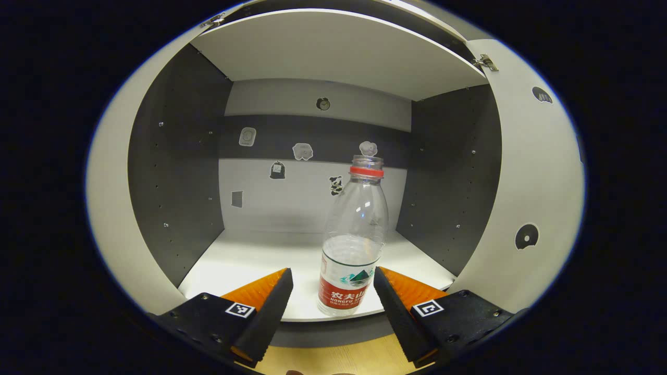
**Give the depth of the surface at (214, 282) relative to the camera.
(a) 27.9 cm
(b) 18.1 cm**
b

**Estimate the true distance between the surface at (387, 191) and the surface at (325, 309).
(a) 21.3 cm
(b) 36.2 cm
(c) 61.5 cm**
b

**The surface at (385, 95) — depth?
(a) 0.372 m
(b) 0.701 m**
a

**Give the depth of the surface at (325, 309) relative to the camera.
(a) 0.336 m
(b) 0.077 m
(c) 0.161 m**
c

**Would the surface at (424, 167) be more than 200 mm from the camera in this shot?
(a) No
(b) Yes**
b

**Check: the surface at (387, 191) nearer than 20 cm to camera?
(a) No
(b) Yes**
a

